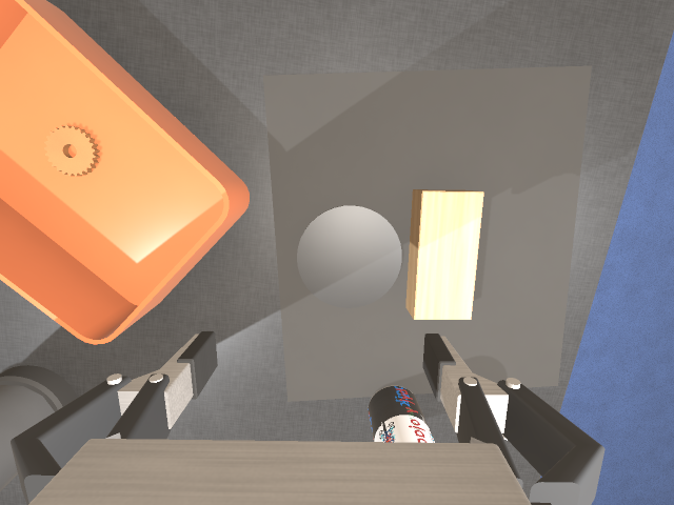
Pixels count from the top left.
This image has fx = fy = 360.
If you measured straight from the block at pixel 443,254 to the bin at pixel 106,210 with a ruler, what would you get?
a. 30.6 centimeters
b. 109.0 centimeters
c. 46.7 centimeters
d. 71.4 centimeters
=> a
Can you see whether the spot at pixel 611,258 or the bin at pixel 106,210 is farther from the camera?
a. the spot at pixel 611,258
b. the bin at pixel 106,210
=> a
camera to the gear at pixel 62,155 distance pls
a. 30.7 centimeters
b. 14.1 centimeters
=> a
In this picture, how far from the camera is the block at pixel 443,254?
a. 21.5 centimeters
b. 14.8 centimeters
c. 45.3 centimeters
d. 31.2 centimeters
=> d
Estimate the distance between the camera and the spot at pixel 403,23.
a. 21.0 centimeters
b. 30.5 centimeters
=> b
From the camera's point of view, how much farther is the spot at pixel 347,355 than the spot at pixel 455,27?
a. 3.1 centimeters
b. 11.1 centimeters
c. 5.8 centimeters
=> c
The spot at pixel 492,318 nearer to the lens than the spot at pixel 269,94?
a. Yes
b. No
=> b
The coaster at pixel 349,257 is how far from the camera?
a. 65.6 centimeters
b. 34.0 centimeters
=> b
